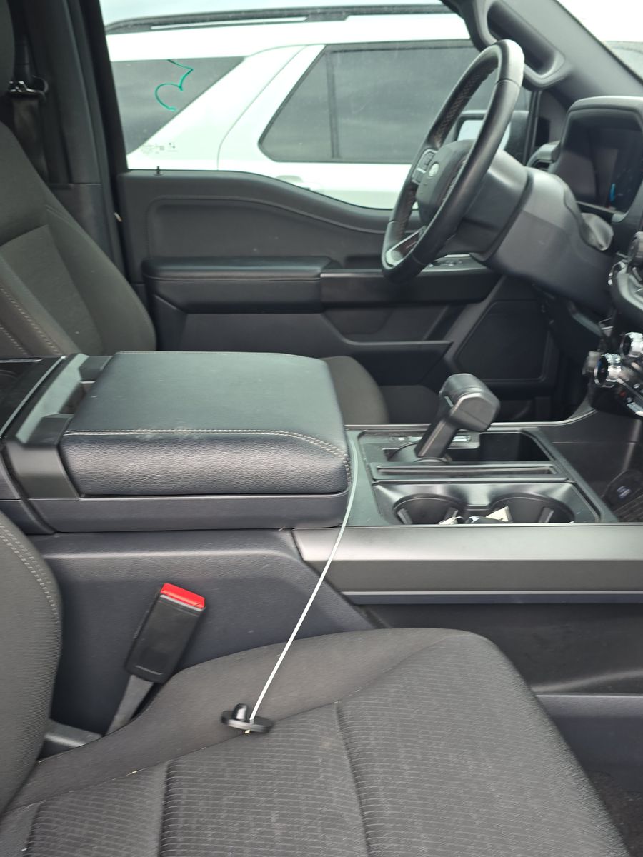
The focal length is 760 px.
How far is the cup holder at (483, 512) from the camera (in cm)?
86.2
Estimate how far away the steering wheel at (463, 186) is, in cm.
119.2
